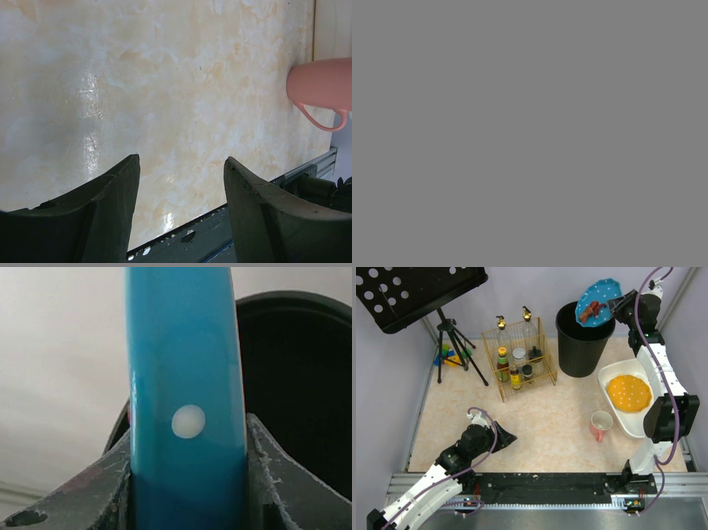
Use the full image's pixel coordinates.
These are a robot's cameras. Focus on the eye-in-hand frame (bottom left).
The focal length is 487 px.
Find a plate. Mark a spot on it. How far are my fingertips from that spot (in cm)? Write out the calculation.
Where the fingertips would meet: at (201, 422), depth: about 14.9 cm
Plate: at (185, 387), depth: about 10.5 cm
Ahead = object depth - fingertip depth = 10.5 - 14.9 = -4.4 cm
Right of the fingertips: about -0.2 cm
Down from the fingertips: about -1.4 cm
Straight-line distance = sqrt(ahead^2 + right^2 + down^2) = sqrt((-4.4)^2 + (-0.2)^2 + (-1.4)^2) = 4.6 cm
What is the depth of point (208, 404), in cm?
10.6
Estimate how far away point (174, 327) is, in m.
0.107
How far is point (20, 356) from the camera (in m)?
0.538
